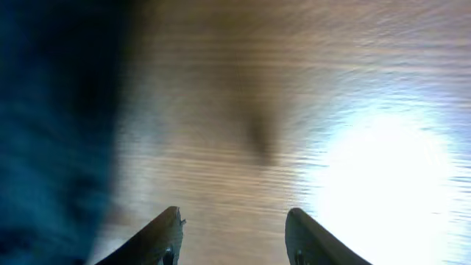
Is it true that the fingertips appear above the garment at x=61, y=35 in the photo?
no
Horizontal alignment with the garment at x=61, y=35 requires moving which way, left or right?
left
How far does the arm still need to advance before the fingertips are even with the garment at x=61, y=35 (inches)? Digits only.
1.4
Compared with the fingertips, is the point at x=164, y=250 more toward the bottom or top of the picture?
bottom
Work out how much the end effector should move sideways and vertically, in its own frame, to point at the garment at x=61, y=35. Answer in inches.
left 2.8 / up 2.6
